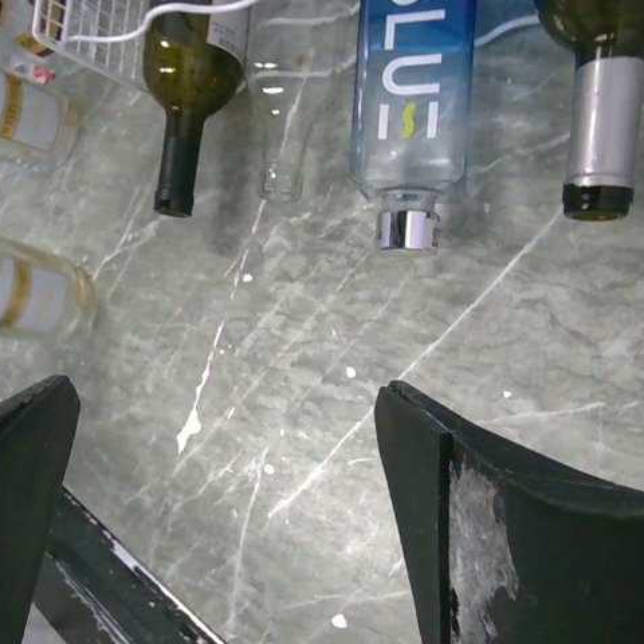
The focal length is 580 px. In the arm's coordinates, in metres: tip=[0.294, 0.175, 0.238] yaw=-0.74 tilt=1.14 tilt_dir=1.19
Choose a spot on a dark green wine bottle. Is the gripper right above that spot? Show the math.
Dark green wine bottle: at (611, 30)
Going straight down, the gripper lands at: (485, 400)
Gap right in the image: about 0.081 m
Gap up in the image: about 0.163 m
Image right, in the arm's axes = (cos(yaw), sin(yaw)) = (cos(-0.74), sin(-0.74)) = (0.738, -0.674)
Image up, in the arm's axes = (-sin(yaw), cos(yaw)) = (0.674, 0.738)
Move = gap right * image right + gap up * image up = 0.081 * (0.738, -0.674) + 0.163 * (0.674, 0.738) = (0.170, 0.066) m
New position = tip + move = (0.294, 0.175) + (0.170, 0.066) = (0.464, 0.241) m
Length of the move = sqrt(0.170^2 + 0.066^2) = 0.182 m
Lined up (within 0.02 m)? 0.182 >= 0.02, so no
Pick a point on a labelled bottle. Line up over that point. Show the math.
Labelled bottle: at (416, 34)
Going straight down, the gripper lands at: (485, 400)
Gap right in the image: about -0.001 m
Gap up in the image: about 0.186 m
Image right, in the arm's axes = (cos(yaw), sin(yaw)) = (cos(-0.74), sin(-0.74)) = (0.738, -0.674)
Image up, in the arm's axes = (-sin(yaw), cos(yaw)) = (0.674, 0.738)
Move = gap right * image right + gap up * image up = -0.001 * (0.738, -0.674) + 0.186 * (0.674, 0.738) = (0.125, 0.138) m
New position = tip + move = (0.294, 0.175) + (0.125, 0.138) = (0.419, 0.313) m
Length of the move = sqrt(0.125^2 + 0.138^2) = 0.186 m
Lined up already (within 0.02 m)? 0.186 >= 0.02, so no
